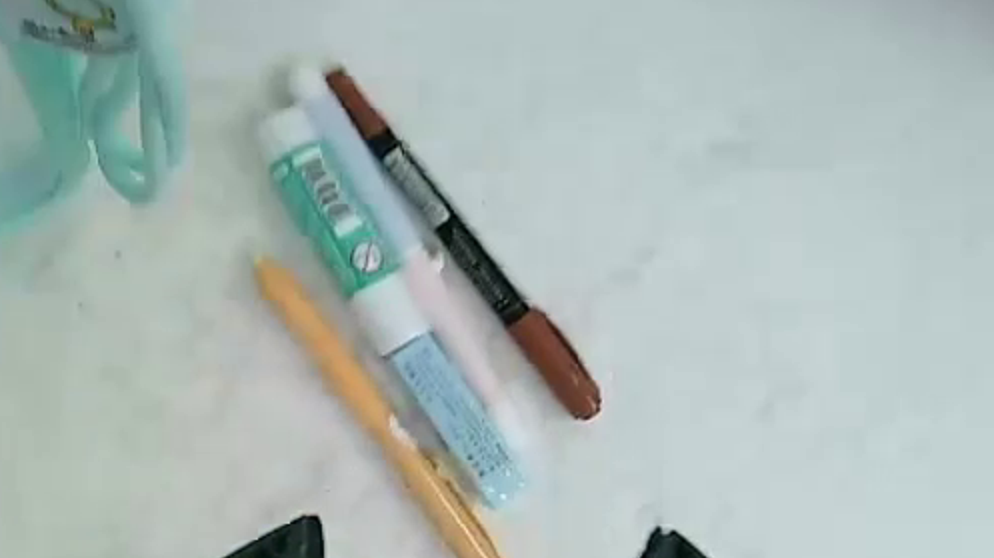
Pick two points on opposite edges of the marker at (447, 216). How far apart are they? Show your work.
True span ≈ 14.8 cm
Edge pixels: (336, 68), (595, 413)
Apparent span = √((595 − 336)² + (413 − 68)²) = 431 px
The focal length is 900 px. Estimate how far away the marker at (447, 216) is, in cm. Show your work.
Distance from the camera = focal length × true span ÷ apparent span = 900 × 14.8 ÷ 431 = 30.9 cm
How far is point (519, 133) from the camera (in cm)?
31.8
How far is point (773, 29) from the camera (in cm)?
34.1
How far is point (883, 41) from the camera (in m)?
0.349
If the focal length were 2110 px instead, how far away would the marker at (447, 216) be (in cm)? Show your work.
Distance from the camera = focal length × true span ÷ apparent span = 2110 × 14.8 ÷ 431 = 72.5 cm
